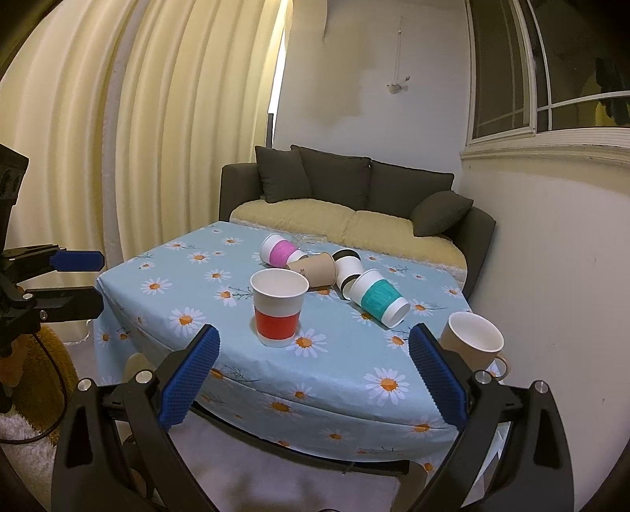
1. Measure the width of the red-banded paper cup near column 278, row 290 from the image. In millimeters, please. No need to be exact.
approximately 60 millimeters
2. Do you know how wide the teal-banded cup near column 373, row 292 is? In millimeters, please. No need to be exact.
approximately 60 millimeters
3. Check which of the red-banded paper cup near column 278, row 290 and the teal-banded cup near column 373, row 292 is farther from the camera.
the teal-banded cup
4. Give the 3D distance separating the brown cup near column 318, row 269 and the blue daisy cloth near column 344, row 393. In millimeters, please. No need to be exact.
approximately 240 millimeters
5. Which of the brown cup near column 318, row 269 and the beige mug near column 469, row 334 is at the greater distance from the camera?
the brown cup
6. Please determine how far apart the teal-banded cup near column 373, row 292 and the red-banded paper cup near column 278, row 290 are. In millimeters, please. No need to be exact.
approximately 171 millimeters
